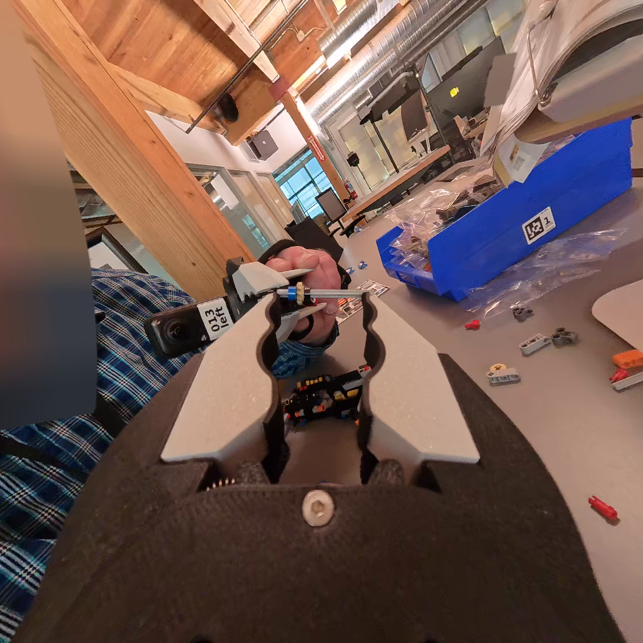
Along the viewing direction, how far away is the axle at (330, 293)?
15 centimeters
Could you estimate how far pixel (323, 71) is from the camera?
488 centimeters
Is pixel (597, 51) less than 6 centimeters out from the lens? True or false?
false
